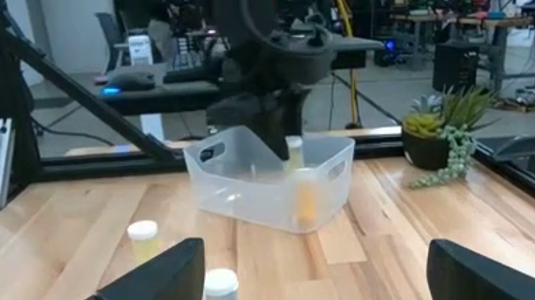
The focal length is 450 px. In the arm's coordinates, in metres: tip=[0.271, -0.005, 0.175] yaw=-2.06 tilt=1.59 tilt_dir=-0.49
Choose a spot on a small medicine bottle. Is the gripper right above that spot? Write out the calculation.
Small medicine bottle: pixel (143, 229)
Going straight down, the gripper lands: below the picture
Offset right in the picture ≈ -0.144 m
Offset up in the picture ≈ 0.286 m
Picture right, in the arm's axes = (cos(yaw), sin(yaw)) = (cos(-2.06), sin(-2.06)) = (-0.470, -0.883)
Picture up, in the arm's axes = (-sin(yaw), cos(yaw)) = (0.883, -0.470)
Move = offset right × picture right + offset up × picture up = -0.144 × (-0.470, -0.883) + 0.286 × (0.883, -0.470) = (0.320, -0.007) m
Goal = tip + move = (0.271, -0.005) + (0.320, -0.007) = (0.591, -0.012) m
Length of the move = √(0.320² + (-0.007)²) = 0.320 m
Lined up (within 0.02 m)? 0.320 ≥ 0.02, so no
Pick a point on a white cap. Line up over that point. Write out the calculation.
White cap: pixel (220, 284)
Going straight down, the gripper lands: below the picture
Offset right in the picture ≈ -0.060 m
Offset up in the picture ≈ 0.194 m
Picture right, in the arm's axes = (cos(yaw), sin(yaw)) = (cos(-2.06), sin(-2.06)) = (-0.470, -0.883)
Picture up, in the arm's axes = (-sin(yaw), cos(yaw)) = (0.883, -0.470)
Move = offset right × picture right + offset up × picture up = -0.060 × (-0.470, -0.883) + 0.194 × (0.883, -0.470) = (0.200, -0.038) m
Goal = tip + move = (0.271, -0.005) + (0.200, -0.038) = (0.471, -0.043) m
Length of the move = √(0.200² + (-0.038)²) = 0.204 m
Already lined up (within 0.02 m)? 0.204 ≥ 0.02, so no
